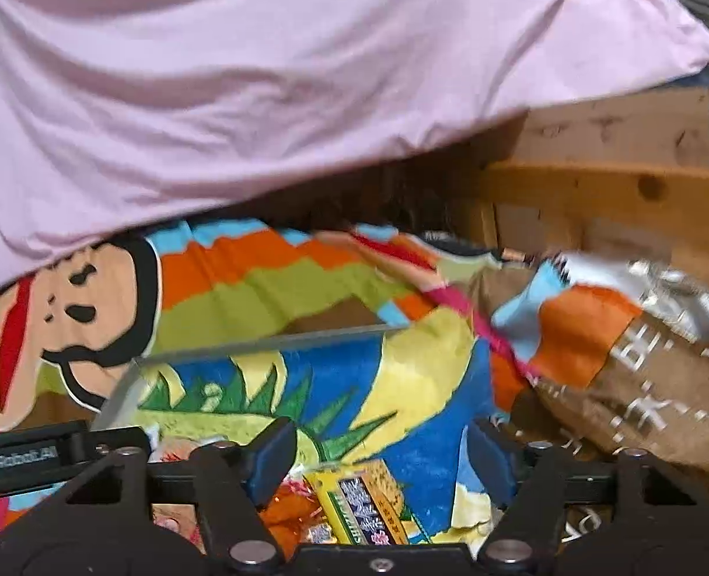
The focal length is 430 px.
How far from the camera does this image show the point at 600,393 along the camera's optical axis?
0.23m

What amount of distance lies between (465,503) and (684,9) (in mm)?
732

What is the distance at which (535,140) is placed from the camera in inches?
19.54

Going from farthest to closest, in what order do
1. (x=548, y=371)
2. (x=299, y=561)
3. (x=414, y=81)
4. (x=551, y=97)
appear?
1. (x=414, y=81)
2. (x=551, y=97)
3. (x=548, y=371)
4. (x=299, y=561)

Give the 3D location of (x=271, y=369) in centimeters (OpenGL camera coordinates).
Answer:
(-8.1, -7.7, -41.2)

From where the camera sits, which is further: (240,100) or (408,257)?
(240,100)

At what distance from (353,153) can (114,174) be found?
0.36 meters

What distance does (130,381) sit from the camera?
422 millimetres

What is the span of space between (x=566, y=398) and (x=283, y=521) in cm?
19.1

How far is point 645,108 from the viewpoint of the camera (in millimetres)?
318

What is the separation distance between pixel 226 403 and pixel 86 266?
31.9cm

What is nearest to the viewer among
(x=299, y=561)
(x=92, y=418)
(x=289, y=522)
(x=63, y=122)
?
(x=299, y=561)

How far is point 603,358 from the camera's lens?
0.835 ft

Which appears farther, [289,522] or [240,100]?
[240,100]

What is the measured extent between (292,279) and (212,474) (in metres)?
0.40

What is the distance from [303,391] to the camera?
1.263 ft

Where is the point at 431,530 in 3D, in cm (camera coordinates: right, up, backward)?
(4.6, -15.0, -23.8)

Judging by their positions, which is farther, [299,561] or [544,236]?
[544,236]

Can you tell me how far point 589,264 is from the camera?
0.32m

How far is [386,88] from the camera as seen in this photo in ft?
1.74

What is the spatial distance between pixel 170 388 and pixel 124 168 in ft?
1.14

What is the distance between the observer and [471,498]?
0.24 m

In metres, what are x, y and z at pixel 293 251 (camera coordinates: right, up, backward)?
(-0.072, 0.043, -0.513)
